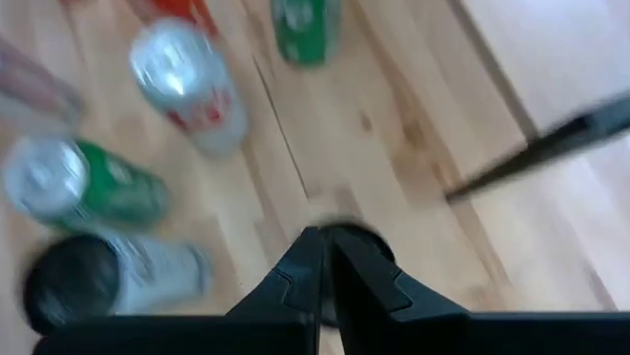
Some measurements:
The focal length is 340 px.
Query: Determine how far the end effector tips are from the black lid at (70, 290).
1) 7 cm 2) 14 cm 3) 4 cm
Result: 2
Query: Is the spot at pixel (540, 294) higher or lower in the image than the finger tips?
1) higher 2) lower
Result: 2
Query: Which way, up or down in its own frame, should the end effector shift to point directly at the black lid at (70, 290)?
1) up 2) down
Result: 2
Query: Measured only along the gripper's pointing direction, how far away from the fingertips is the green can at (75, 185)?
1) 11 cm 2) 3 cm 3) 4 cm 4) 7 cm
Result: 1
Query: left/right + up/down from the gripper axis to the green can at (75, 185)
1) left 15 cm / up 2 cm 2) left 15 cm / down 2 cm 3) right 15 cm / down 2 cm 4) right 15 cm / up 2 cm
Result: 2
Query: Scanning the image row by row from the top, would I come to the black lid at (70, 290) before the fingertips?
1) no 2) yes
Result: 1
